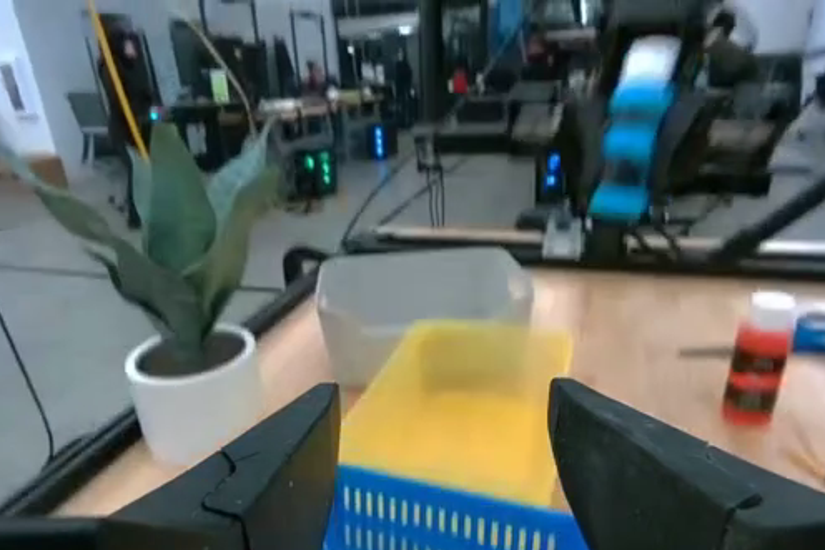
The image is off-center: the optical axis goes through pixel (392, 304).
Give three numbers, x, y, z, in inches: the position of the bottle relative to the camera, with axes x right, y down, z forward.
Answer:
[10.3, 0.9, 14.8]
